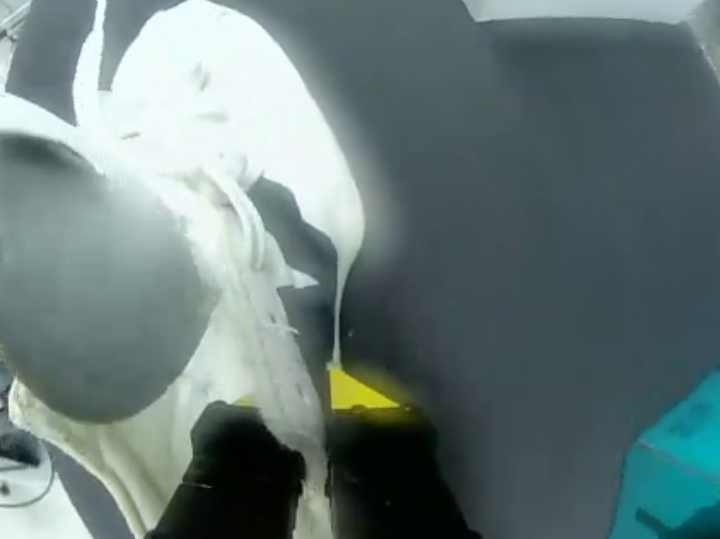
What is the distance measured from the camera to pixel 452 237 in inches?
7.02

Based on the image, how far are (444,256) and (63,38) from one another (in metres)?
0.33

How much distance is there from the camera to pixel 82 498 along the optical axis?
0.16 meters

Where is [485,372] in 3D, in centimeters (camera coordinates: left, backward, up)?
(-6.7, -17.8, -5.5)

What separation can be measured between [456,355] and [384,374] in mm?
38

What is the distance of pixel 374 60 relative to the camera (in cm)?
17.8

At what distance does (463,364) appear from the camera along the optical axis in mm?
178

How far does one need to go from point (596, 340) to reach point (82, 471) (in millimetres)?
343

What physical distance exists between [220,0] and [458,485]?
0.34m

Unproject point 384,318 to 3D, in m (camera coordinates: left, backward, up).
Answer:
(-0.012, -0.176, -0.024)

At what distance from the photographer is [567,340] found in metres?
0.18

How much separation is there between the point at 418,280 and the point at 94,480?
24.9cm

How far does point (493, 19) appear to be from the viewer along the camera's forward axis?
7.16 inches

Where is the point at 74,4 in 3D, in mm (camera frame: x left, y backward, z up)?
(240, -169, 224)

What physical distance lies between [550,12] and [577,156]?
108 mm

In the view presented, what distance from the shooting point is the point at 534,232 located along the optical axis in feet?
0.59

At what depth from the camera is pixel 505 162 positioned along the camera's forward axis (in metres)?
0.18

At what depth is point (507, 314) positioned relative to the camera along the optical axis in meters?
0.18
